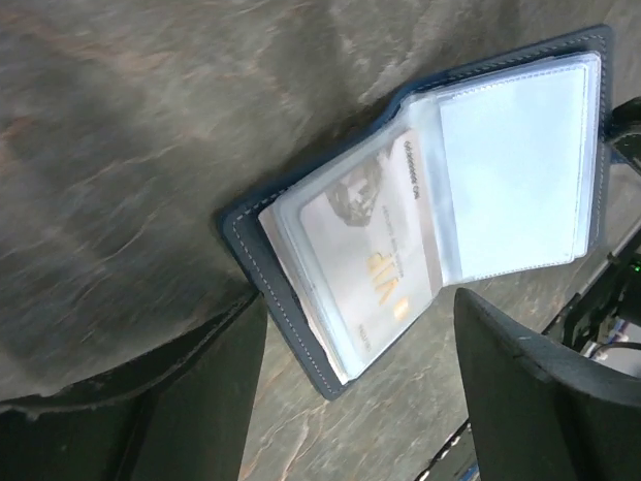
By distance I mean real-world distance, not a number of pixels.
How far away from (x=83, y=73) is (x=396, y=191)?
9.9cm

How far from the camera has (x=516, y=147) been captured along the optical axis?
16.3 centimetres

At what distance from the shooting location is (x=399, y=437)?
251 mm

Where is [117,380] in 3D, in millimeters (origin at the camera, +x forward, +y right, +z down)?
(82, -35, 25)

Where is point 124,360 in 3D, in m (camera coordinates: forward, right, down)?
(0.133, -0.056, 0.034)

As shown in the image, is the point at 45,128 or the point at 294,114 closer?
the point at 45,128

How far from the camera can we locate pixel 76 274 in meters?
0.117

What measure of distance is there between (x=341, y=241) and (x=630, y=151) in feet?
0.386

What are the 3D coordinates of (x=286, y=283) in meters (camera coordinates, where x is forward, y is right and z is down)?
(0.149, -0.011, 0.014)

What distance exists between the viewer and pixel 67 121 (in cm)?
10.4

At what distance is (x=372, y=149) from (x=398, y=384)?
13.9cm

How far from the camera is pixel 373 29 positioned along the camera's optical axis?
5.66 inches

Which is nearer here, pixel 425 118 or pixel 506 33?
pixel 425 118

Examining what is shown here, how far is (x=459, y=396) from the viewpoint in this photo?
0.284m

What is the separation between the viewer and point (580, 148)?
0.159 meters

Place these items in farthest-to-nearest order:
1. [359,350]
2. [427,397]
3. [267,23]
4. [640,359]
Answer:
1. [640,359]
2. [427,397]
3. [359,350]
4. [267,23]

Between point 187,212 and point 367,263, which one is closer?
point 187,212

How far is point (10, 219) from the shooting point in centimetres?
10.5

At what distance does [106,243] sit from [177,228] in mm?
18

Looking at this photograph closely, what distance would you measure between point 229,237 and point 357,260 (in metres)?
0.047

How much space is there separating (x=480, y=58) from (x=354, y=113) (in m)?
0.070

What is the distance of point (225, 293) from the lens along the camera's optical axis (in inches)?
5.73

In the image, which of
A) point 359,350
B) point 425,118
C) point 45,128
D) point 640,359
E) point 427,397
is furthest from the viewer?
point 640,359
